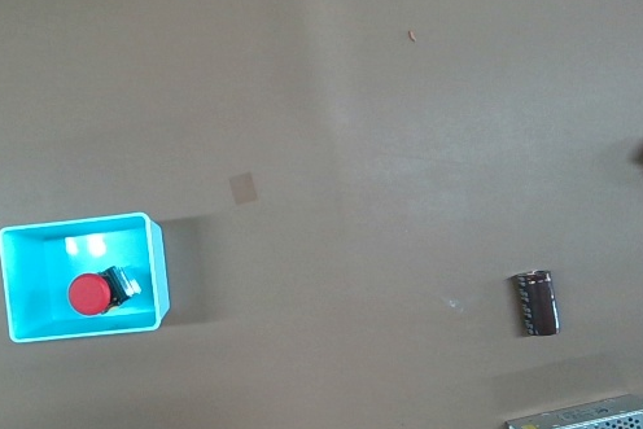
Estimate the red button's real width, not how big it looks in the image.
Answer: Roughly 38 millimetres
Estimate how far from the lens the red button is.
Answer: Roughly 453 millimetres
